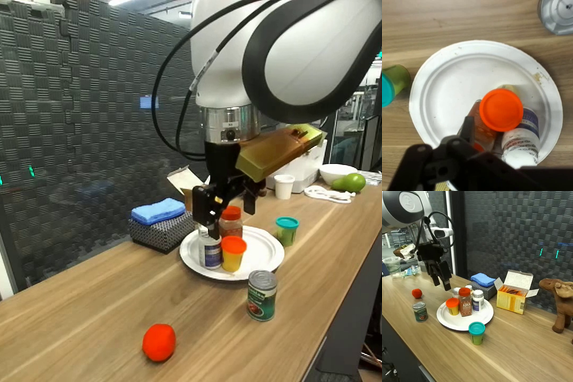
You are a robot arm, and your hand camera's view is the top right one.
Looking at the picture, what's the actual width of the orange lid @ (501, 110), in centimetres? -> 5.1 centimetres
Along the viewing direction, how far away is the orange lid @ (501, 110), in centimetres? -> 22.4 centimetres
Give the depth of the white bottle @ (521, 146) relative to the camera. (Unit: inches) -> 8.0 inches
